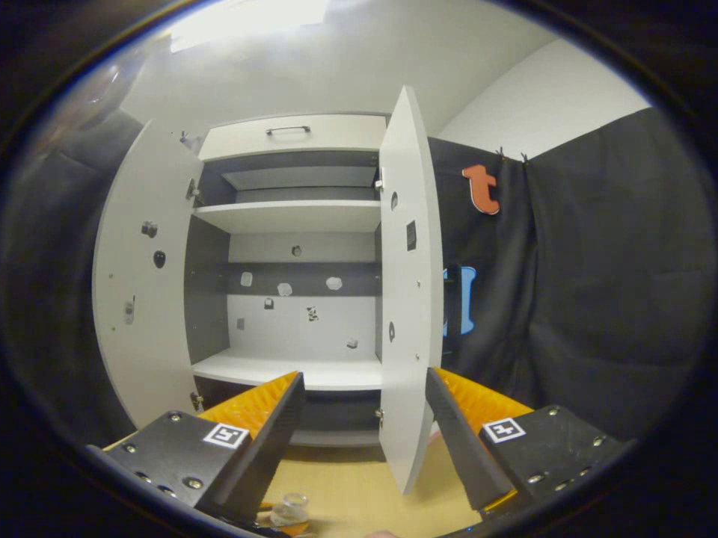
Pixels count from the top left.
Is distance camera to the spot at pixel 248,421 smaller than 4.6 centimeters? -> No.
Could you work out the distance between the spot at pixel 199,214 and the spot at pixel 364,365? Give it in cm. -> 63.1 centimeters.
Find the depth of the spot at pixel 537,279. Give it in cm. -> 87.9 centimeters.
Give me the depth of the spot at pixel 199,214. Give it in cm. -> 49.4 centimeters.
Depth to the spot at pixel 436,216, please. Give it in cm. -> 24.9 centimeters.
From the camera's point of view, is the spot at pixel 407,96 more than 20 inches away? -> No.
